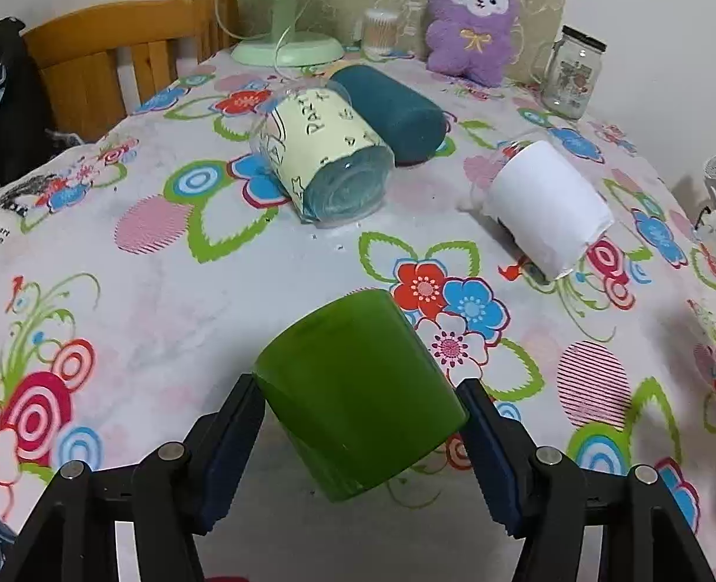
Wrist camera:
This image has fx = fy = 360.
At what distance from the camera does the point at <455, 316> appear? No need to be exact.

0.19 m

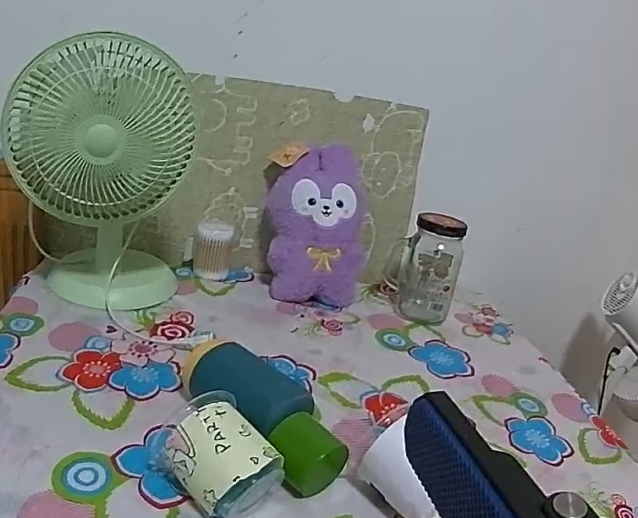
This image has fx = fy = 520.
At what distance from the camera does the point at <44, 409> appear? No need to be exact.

0.39 m

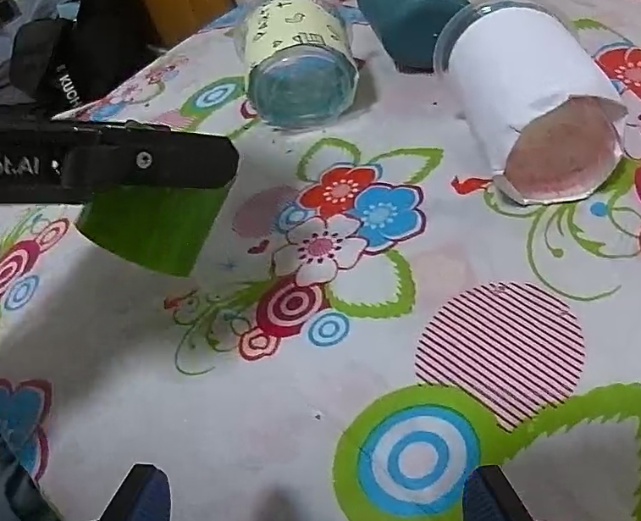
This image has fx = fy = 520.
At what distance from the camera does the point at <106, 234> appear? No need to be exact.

0.18 m

